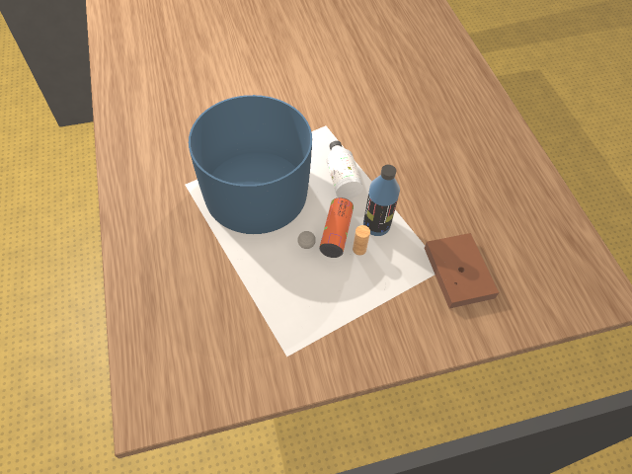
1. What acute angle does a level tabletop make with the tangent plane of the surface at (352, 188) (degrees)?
90 deg
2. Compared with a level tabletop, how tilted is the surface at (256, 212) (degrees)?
88 deg
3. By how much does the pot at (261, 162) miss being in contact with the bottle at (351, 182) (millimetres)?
54 millimeters
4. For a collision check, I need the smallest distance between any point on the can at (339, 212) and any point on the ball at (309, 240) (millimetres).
12 millimeters
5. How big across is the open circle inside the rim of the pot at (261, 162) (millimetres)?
250 millimeters
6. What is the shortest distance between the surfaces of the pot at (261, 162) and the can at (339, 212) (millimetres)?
59 millimeters
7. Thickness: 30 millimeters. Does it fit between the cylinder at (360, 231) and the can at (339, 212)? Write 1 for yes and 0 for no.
0
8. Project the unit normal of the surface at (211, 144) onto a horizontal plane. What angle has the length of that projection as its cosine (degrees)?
3 deg
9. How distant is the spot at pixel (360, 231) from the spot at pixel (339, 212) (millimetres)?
78 millimeters
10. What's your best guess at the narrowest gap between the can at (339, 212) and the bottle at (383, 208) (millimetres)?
28 millimeters
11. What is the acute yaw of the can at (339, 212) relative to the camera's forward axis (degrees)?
10 deg
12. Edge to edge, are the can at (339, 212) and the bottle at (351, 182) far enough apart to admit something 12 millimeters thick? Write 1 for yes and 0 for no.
1
